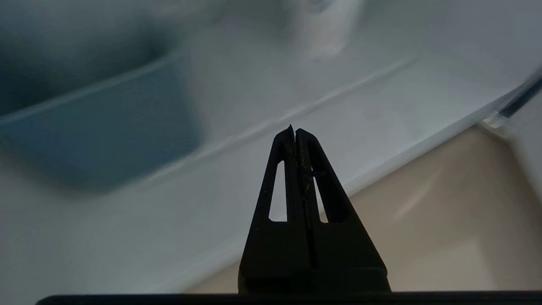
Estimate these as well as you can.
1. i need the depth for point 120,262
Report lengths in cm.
approximately 15.6 cm
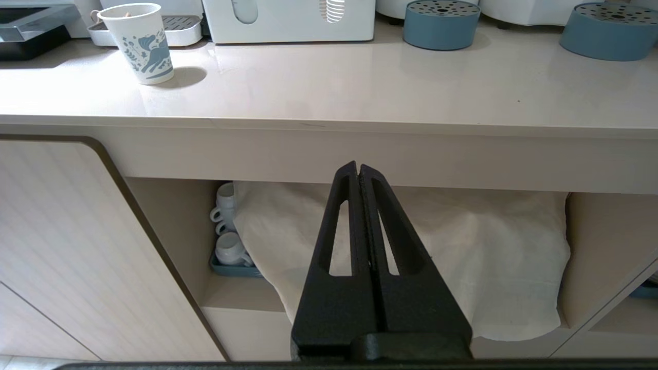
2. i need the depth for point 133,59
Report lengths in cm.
approximately 44.0 cm
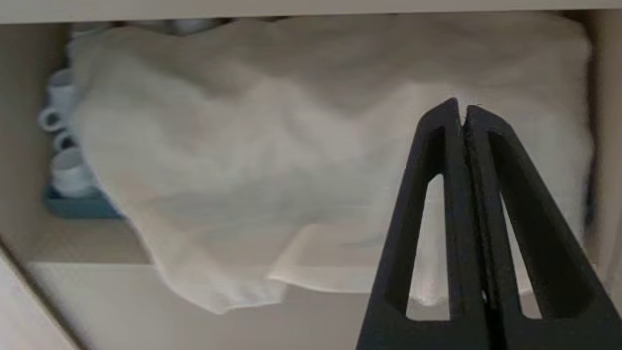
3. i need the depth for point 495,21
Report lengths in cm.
approximately 82.4 cm
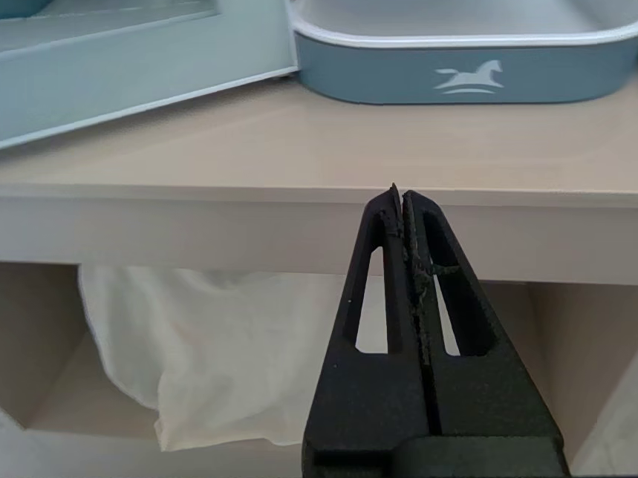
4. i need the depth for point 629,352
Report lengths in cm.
approximately 46.4 cm
